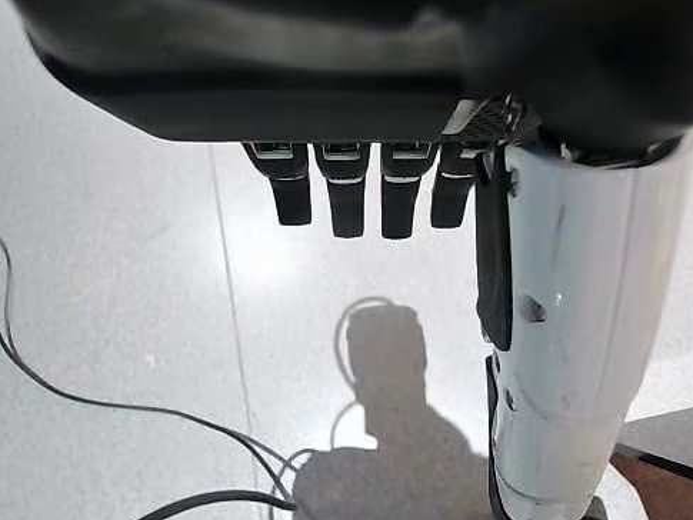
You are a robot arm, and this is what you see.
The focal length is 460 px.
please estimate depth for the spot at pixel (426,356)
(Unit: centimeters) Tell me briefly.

The spot at pixel (426,356) sits about 53.1 centimetres away.

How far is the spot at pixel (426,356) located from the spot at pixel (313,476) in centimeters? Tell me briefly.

The distance is about 17.8 centimetres.

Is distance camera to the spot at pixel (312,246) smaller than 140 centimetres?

Yes

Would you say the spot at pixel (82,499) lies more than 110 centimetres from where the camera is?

No

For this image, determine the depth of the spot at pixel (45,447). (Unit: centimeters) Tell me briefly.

54.3 centimetres from the camera.

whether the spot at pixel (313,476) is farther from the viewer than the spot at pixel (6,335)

No

